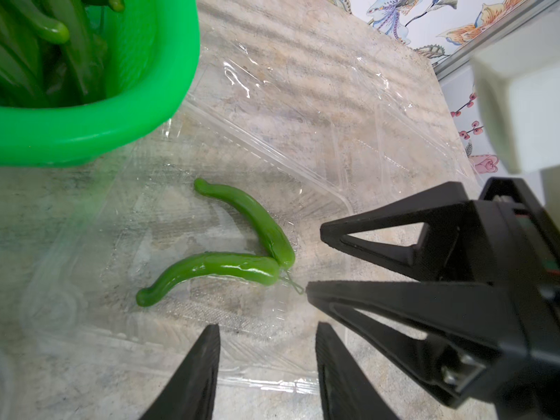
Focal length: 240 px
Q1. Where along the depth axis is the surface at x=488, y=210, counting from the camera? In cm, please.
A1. Maybe 11.3 centimeters.

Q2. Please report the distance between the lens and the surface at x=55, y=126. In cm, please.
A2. It's roughly 6.9 centimeters from the lens.

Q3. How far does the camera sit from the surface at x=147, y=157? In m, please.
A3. Roughly 0.174 meters.

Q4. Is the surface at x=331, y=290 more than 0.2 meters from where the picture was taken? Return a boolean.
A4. False

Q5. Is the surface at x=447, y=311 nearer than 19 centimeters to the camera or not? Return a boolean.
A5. True

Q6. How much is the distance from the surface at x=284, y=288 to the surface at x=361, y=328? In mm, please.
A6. About 105 millimeters.

